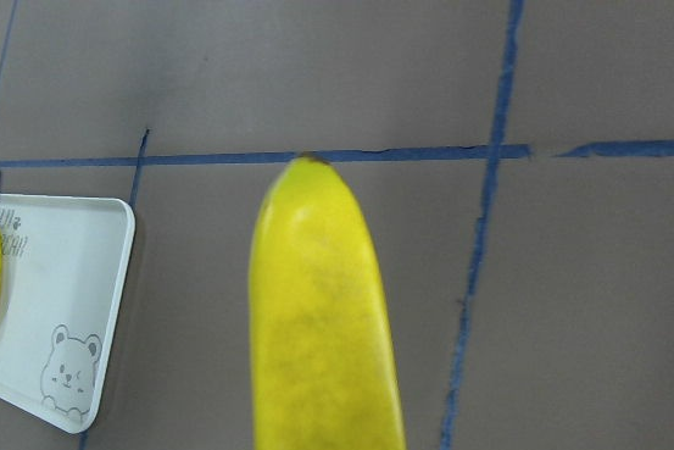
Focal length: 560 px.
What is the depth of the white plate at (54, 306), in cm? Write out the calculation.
Real span ≈ 26.9 cm
Edge pixels: (15, 404), (58, 197)
Span in the image = √((58 - 15)² + (404 - 197)²) = 211 px
Depth = focal length × real span / span in the image = 560 × 26.9 / 211 = 71.4 cm
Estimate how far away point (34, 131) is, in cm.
80.1
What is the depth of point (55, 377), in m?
0.68
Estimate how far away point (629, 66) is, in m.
0.36
